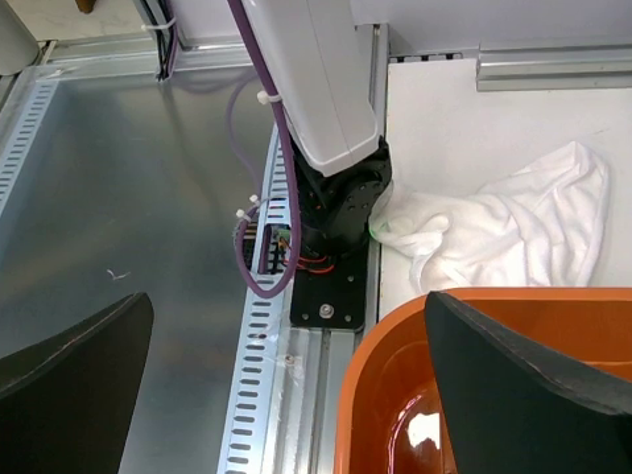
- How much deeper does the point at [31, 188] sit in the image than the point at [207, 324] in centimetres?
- 12.8 centimetres
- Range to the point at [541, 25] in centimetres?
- 64.7 centimetres
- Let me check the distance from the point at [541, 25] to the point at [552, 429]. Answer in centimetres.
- 68.0 centimetres
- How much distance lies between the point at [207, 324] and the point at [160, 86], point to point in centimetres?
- 35.8 centimetres
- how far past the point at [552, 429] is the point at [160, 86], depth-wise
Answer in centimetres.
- 60.8 centimetres
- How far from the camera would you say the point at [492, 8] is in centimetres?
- 63.5 centimetres
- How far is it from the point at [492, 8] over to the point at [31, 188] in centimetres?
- 61.2 centimetres
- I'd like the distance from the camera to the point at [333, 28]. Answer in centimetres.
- 30.4 centimetres
